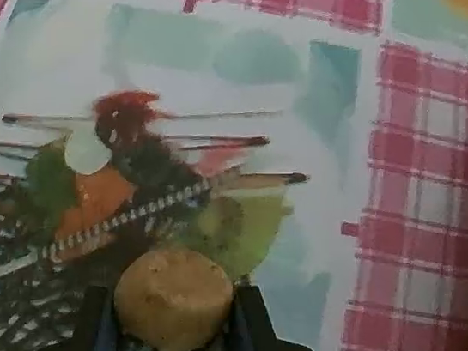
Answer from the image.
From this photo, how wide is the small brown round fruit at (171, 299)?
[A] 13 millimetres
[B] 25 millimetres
B
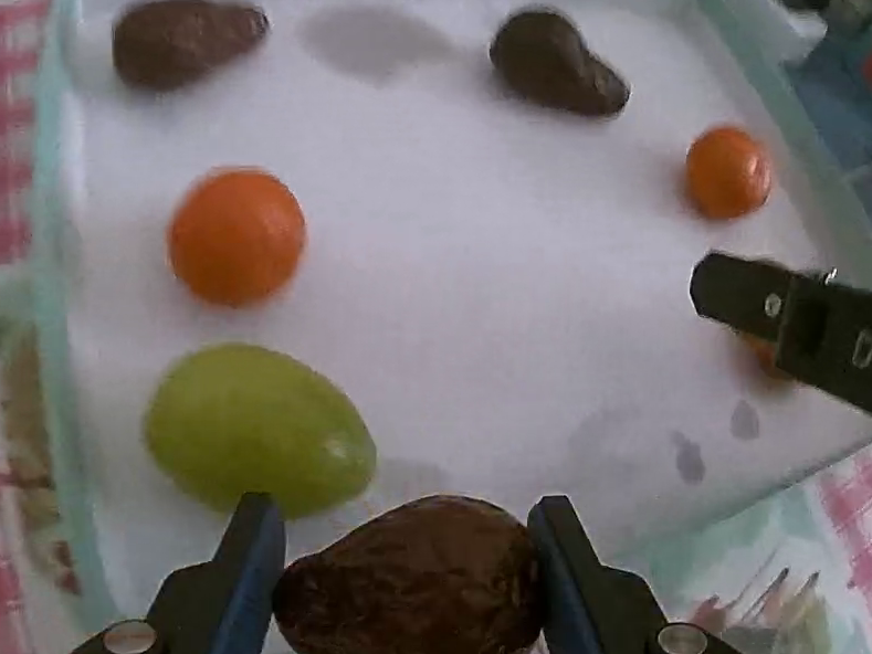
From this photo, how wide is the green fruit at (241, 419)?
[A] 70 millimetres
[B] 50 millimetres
B
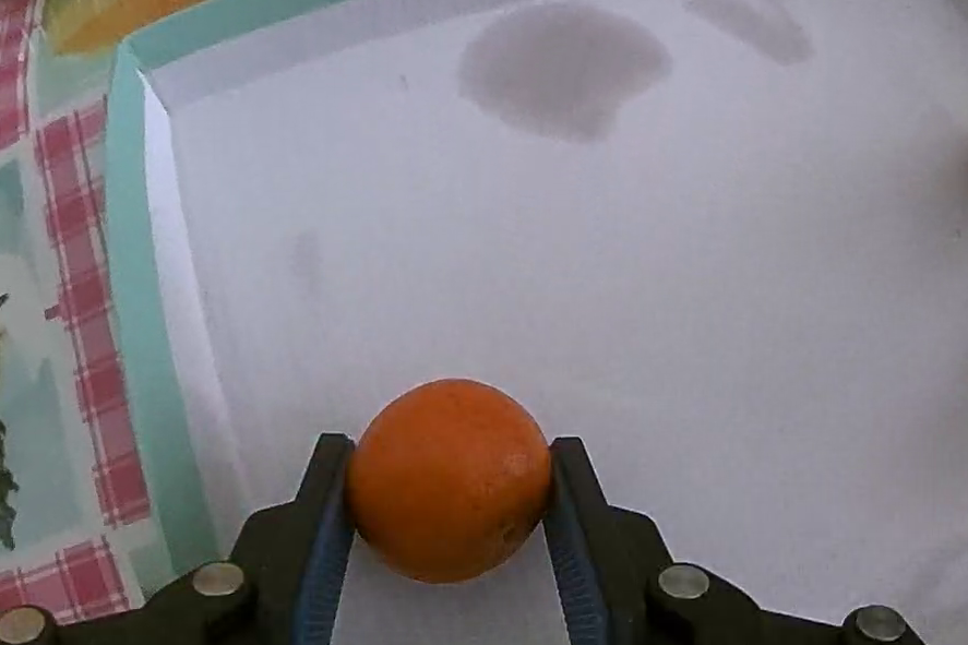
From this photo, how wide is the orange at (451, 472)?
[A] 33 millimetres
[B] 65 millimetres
A
